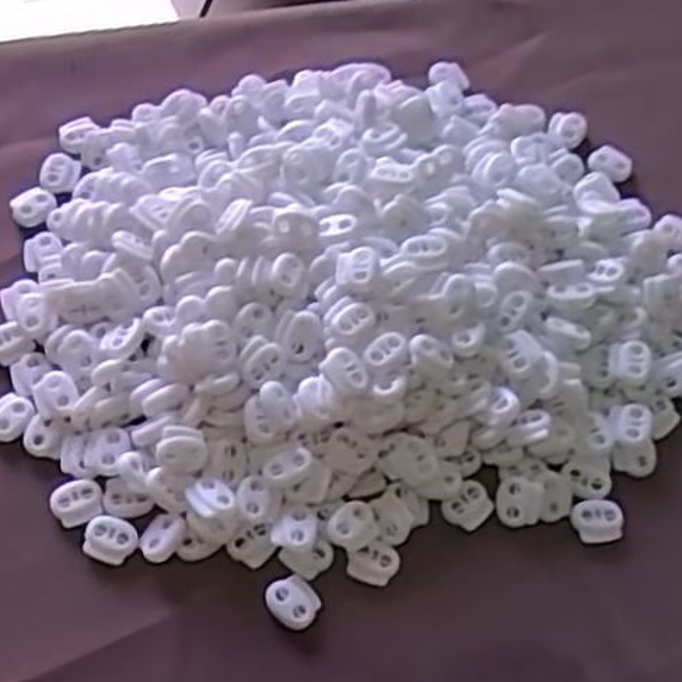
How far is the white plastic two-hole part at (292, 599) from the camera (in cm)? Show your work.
Endpoints: (271, 581), (313, 623)
Real span ≈ 2.5 cm
Apparent span = √((313 − 271)² + (623 − 581)²) = 59 px
Focal length ≈ 940 px
Depth = focal length × real span ÷ apparent span = 940 × 2.5 ÷ 59 = 39.8 cm
